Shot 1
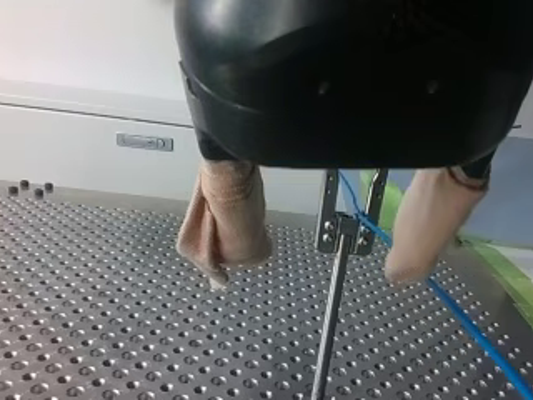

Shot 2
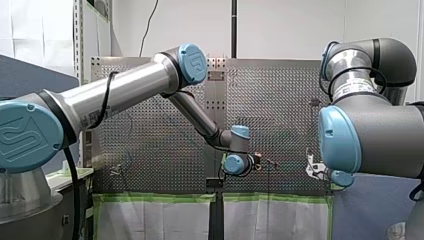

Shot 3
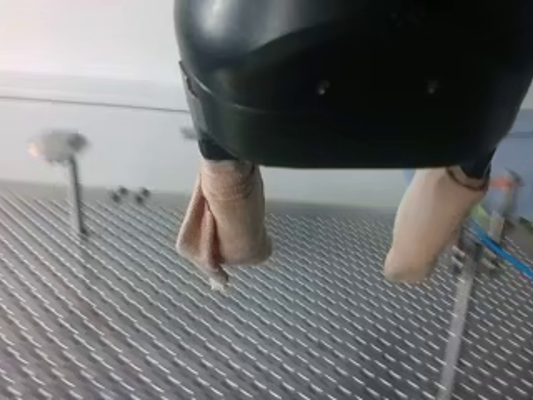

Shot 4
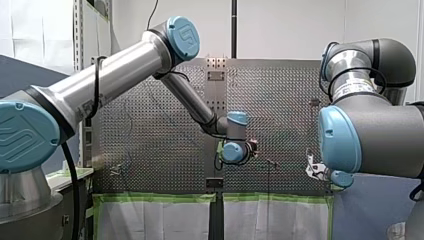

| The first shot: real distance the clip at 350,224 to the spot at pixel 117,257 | 29 cm |
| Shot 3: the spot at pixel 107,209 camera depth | 66 cm |
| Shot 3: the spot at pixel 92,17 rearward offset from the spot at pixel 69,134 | 80 cm |
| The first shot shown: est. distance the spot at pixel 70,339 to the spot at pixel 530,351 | 35 cm |
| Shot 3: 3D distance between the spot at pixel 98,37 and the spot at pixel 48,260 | 96 cm |
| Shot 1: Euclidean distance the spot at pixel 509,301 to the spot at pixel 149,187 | 82 cm |
